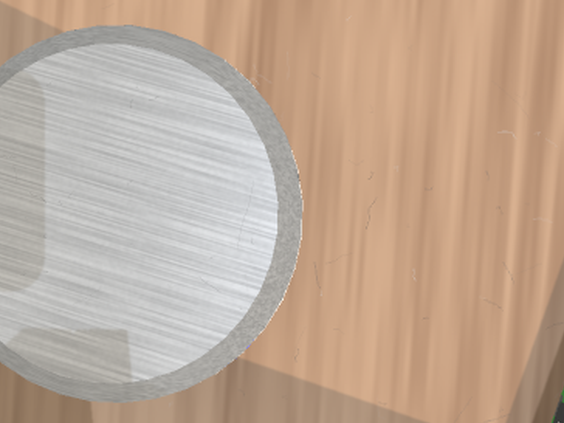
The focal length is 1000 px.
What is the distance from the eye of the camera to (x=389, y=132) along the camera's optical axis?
0.949 ft

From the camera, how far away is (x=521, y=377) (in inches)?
11.33

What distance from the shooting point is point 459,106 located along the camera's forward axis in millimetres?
289

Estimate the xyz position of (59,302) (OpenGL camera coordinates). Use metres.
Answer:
(-0.038, -0.016, -0.168)

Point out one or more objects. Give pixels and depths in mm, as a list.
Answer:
- can (116,213): 168 mm

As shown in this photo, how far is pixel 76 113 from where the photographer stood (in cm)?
16.8

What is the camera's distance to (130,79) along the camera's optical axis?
168 mm

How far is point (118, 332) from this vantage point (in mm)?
168

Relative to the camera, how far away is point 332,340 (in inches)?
11.37

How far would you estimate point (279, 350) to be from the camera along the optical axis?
28.9 centimetres

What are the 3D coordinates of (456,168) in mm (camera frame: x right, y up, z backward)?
(48, 12, -289)
